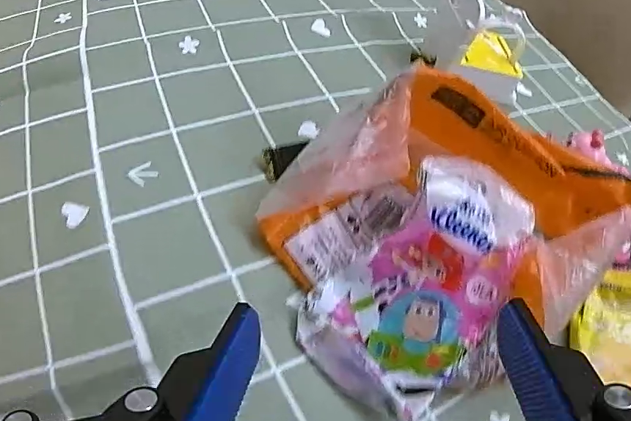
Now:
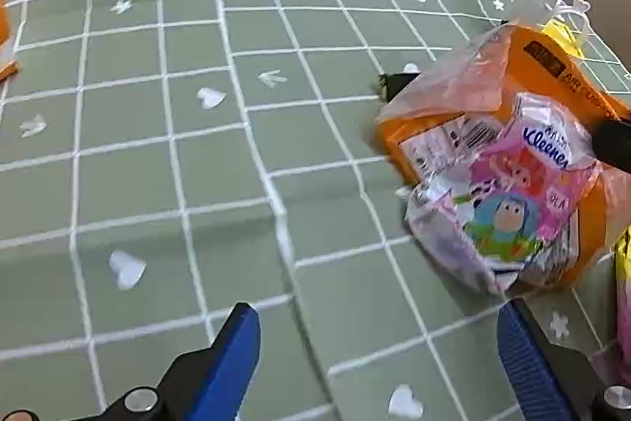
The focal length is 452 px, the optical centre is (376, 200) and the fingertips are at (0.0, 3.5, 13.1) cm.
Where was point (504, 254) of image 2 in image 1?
[417, 367]
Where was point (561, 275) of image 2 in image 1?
[493, 379]
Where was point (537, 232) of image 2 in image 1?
[458, 335]
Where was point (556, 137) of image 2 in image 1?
[475, 214]
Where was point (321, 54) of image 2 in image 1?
[199, 131]
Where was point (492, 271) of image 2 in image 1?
[403, 393]
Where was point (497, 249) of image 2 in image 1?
[408, 362]
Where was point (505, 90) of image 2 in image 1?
[413, 150]
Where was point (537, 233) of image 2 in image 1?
[458, 336]
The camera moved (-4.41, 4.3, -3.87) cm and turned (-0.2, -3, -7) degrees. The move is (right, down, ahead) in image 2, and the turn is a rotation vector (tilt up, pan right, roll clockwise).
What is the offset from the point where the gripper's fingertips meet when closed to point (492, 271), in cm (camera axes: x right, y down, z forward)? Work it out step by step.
Same point in image 1: (403, 393)
Lens distortion: large, but it has little effect on this depth
Without the rotation = (403, 393) rotated by (0.2, 3, 7) degrees = (403, 395)
Disparity in y = 395 - 271 = 124 px
Pixels from centre = 395 - 200 = 195 px
Depth = (focal length * move down - pixels from centre * move ahead) / disparity = (452 * 4.3 - 195 * (-3.87)) / 124 = (1943.6 - (-754.65)) / 124 = 2698.25 / 124 = 21.8 cm
Right of the camera ~ 5.8 cm
Down from the camera ~ 3.5 cm
From the fingertips = (right, down, depth) - fingertips = (5.8, 3.5, 21.8) - (0.0, 3.5, 13.1) = (5.8, 0.0, 8.7) cm
Would closing now pinch that exact spot? no
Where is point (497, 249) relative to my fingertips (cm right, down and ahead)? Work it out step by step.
Same point in image 1: (408, 362)
Lens distortion: small
Without the rotation = (408, 362) rotated by (0.2, 3, 7) degrees = (412, 365)
Disparity in y = 365 - 249 = 116 px
Pixels from centre = 365 - 200 = 165 px
Depth = (focal length * move down - pixels from centre * move ahead) / disparity = (452 * 4.3 - 165 * (-3.87)) / 116 = (1943.6 - (-638.55)) / 116 = 2582.15 / 116 = 22.3 cm
Right of the camera ~ 6.1 cm
Down from the camera ~ 2.5 cm
From the fingertips = (right, down, depth) - fingertips = (6.1, 2.5, 22.3) - (0.0, 3.5, 13.1) = (6.1, -1.0, 9.2) cm
Would closing now pinch that exact spot? no
